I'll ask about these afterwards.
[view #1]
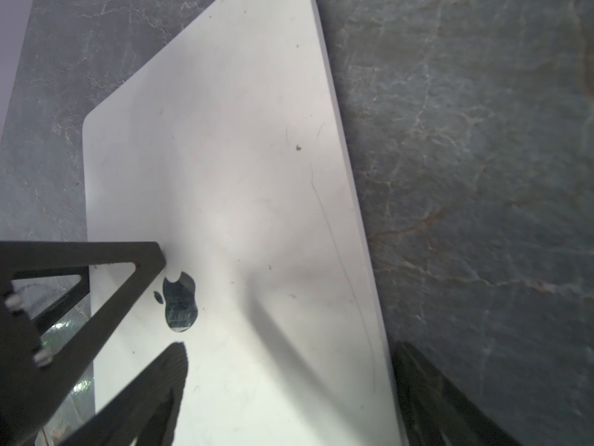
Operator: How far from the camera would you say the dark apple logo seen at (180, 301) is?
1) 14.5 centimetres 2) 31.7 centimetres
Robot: 1
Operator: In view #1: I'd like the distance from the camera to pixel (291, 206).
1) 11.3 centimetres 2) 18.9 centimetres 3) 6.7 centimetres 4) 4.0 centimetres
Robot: 1
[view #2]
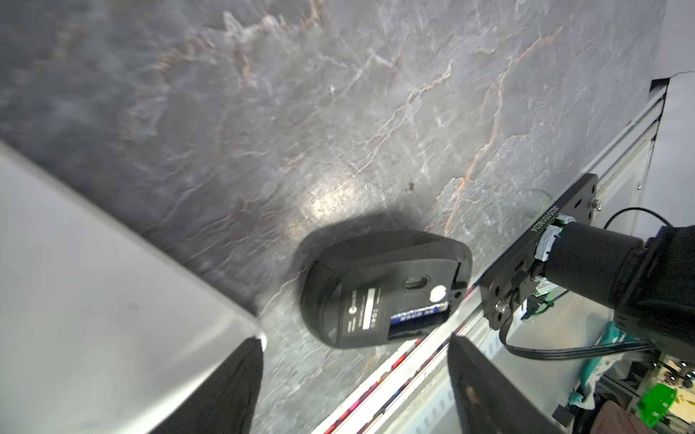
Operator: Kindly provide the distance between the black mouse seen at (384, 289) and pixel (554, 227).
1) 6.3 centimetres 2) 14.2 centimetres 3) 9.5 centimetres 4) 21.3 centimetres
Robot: 4
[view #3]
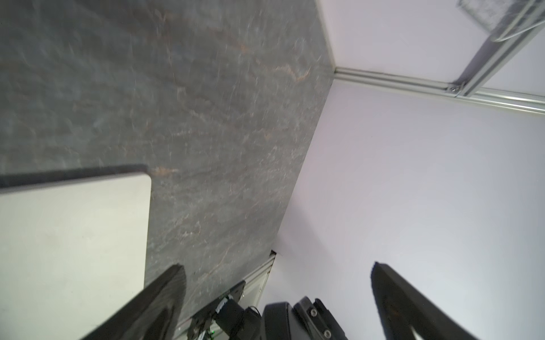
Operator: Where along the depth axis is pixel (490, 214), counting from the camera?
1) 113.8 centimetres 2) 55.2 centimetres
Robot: 2
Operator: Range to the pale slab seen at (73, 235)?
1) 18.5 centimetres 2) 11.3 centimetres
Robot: 1
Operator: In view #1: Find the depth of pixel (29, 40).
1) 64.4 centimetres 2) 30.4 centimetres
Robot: 2
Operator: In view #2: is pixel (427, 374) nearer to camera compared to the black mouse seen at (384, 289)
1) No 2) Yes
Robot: 1
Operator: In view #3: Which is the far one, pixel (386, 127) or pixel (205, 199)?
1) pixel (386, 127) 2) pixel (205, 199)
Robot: 1
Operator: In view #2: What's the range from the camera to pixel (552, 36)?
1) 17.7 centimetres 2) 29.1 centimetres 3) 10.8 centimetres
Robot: 1
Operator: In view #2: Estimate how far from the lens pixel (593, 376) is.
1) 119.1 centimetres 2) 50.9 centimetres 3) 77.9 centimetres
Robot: 2
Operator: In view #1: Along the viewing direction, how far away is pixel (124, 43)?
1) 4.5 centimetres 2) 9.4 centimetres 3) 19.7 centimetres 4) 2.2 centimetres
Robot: 3
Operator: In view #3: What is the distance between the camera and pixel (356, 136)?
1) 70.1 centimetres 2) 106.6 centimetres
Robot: 1
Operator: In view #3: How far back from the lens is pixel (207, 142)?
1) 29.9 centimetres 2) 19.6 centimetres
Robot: 1
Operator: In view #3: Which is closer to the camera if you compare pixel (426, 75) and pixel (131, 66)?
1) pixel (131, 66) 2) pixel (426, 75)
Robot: 1
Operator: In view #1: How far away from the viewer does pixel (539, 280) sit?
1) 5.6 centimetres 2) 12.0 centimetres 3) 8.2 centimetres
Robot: 3
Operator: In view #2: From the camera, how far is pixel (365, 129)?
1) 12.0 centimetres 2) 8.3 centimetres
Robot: 1
